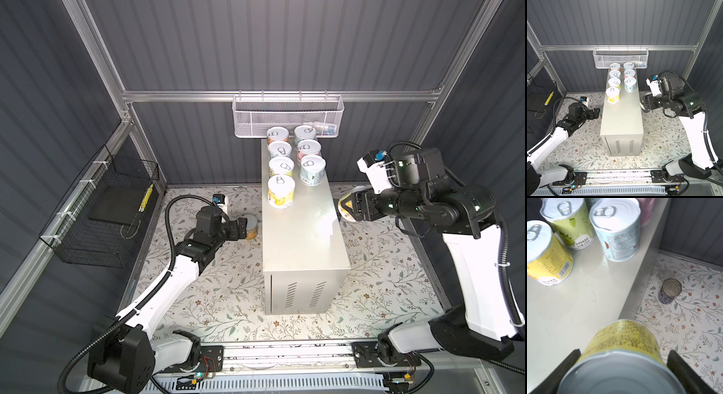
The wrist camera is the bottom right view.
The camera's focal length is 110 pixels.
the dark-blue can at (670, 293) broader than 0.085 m nope
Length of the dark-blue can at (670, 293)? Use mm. 116 mm
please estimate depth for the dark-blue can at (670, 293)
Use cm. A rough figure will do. 43 cm
